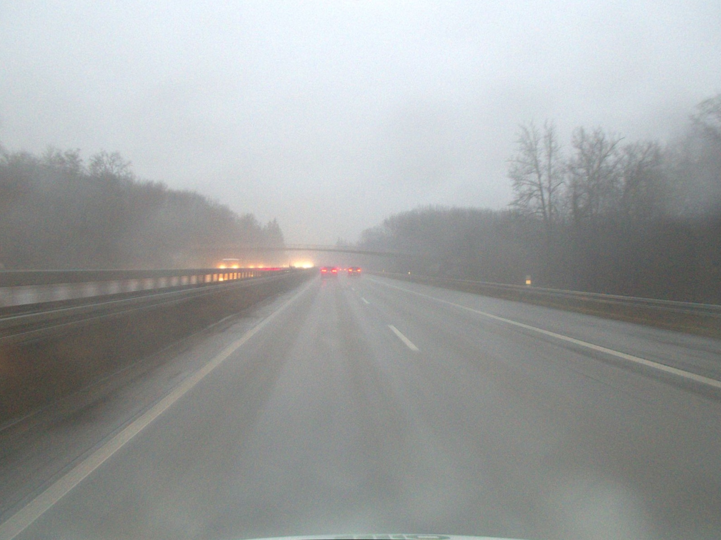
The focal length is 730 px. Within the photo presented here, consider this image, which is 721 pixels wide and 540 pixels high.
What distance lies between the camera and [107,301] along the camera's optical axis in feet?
43.0

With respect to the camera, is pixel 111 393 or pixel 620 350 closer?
pixel 111 393

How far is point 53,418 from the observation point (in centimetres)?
712

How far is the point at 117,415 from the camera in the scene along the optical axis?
7.43 metres

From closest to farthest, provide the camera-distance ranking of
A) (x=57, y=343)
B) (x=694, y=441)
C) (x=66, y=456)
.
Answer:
(x=66, y=456)
(x=694, y=441)
(x=57, y=343)

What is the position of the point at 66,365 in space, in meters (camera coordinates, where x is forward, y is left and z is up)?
(8.18, 3.31, -1.03)

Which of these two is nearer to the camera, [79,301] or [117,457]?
[117,457]

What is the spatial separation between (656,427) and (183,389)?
5436mm

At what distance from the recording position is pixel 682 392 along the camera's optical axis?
30.4 ft

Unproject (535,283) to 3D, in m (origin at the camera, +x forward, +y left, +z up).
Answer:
(37.07, -8.90, -0.66)

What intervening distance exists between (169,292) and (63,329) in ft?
30.1

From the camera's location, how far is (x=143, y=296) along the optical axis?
15802 millimetres

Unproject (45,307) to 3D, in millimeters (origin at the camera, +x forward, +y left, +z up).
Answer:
(11065, 4812, -546)

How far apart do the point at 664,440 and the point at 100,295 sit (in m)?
9.88

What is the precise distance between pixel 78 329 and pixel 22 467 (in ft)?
14.1

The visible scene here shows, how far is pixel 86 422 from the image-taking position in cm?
709

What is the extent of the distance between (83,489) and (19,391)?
219 centimetres

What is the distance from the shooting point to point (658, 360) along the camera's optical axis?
12604 millimetres

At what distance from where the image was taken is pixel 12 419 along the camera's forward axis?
20.8 ft

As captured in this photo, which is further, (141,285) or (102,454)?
(141,285)

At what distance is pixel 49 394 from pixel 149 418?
3.43ft

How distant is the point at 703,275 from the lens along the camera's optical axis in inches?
1817

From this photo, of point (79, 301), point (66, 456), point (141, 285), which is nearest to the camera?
point (66, 456)
